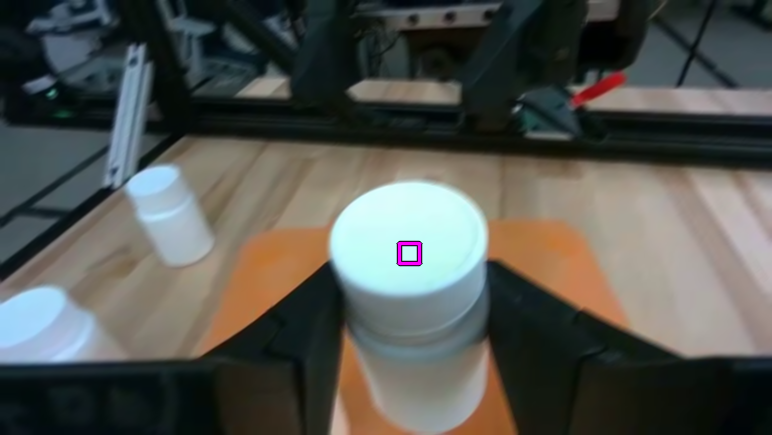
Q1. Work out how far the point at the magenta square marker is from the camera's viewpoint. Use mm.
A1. Roughly 101 mm.

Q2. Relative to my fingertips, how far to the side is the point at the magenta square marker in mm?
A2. Left: 4 mm.

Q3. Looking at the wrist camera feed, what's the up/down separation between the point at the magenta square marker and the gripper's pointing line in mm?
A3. Up: 11 mm.

